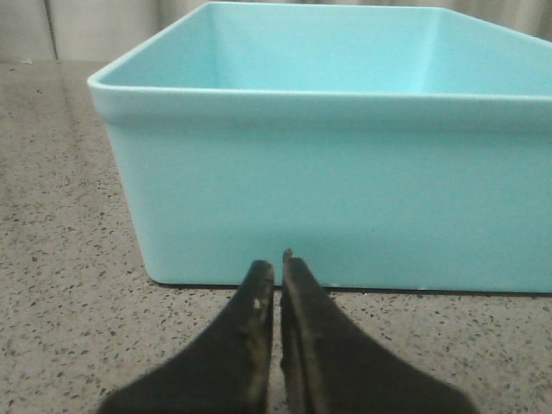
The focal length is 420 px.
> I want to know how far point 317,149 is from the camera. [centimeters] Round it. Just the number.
17
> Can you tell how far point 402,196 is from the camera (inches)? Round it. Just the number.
7
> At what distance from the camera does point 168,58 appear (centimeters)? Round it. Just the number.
26
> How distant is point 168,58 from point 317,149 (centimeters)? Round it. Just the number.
14
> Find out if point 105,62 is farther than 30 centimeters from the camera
Yes
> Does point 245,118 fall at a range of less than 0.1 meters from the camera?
No
